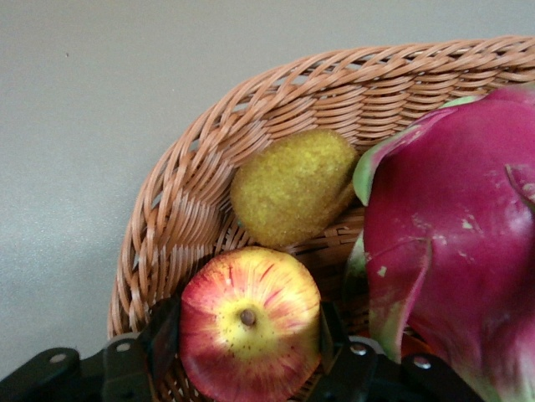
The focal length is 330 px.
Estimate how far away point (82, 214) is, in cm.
19.8
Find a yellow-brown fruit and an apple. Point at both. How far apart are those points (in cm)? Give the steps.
Yellow-brown fruit: pixel (288, 185), depth ≈ 14.5 cm
Apple: pixel (251, 351), depth ≈ 13.4 cm
Gap in the image plane ≈ 7.1 cm
Depth gap = 14.5 - 13.4 = 1.1 cm
Straight-line distance = √(gap in the image plane² + depth gap²) = √(7.1² + 1.1²) = 7.2 cm
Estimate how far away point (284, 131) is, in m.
0.165
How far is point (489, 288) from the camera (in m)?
0.110
